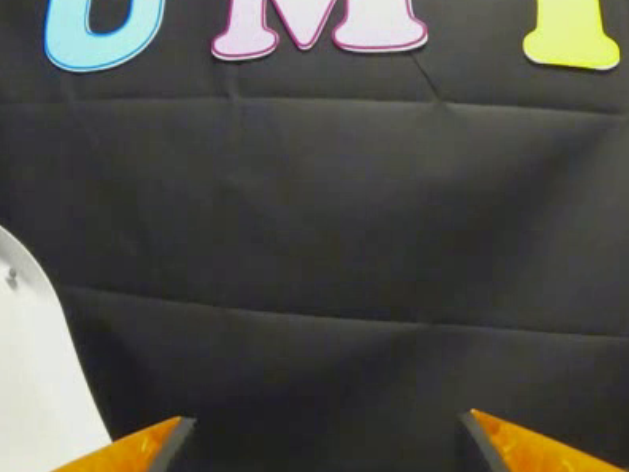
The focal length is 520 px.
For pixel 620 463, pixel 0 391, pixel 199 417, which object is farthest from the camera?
pixel 199 417

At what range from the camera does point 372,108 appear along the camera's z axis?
753mm

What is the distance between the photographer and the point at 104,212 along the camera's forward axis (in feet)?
2.852

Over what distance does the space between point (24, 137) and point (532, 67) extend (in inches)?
37.28

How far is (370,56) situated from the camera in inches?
29.65

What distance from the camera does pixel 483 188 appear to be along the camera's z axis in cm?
71.1

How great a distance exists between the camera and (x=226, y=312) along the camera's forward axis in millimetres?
810

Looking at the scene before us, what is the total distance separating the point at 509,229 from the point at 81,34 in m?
0.894

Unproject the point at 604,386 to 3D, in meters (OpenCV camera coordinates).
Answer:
(0.427, 0.263, 0.660)

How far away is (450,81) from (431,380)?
0.509 m

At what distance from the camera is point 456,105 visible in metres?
0.719

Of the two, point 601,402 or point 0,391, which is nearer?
point 0,391

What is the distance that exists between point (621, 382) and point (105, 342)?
85.8 centimetres

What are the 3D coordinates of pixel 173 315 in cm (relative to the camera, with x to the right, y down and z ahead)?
(-23.3, 15.2, 83.3)

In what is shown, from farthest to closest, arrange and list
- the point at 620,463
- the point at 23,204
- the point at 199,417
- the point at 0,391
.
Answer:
the point at 23,204, the point at 199,417, the point at 620,463, the point at 0,391

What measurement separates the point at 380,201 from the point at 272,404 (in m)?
0.405

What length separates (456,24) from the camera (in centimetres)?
71.6

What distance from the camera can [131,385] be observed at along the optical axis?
857 millimetres

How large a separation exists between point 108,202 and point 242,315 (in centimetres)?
33.0

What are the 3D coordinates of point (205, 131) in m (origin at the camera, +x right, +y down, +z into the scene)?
(-0.179, -0.195, 0.821)

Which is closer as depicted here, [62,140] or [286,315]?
[286,315]

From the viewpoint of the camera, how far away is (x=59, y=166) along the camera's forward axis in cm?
89.8

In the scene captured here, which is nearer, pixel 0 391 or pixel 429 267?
pixel 0 391
